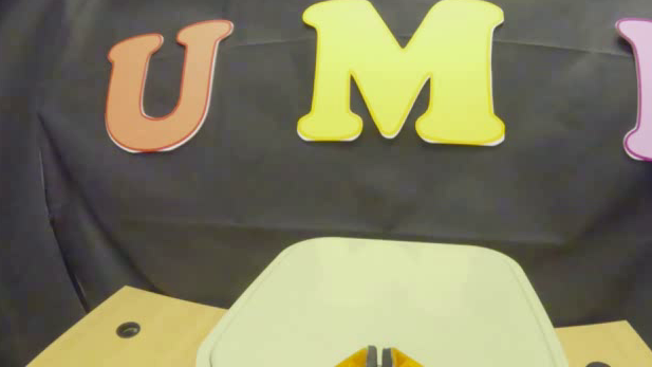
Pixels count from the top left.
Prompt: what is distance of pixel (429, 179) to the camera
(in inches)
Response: 21.3

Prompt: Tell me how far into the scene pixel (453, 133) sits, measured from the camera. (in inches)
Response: 20.1

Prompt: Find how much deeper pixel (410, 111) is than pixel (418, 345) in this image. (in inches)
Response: 14.5

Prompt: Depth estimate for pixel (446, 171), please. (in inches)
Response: 20.8

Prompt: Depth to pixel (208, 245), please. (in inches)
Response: 25.6

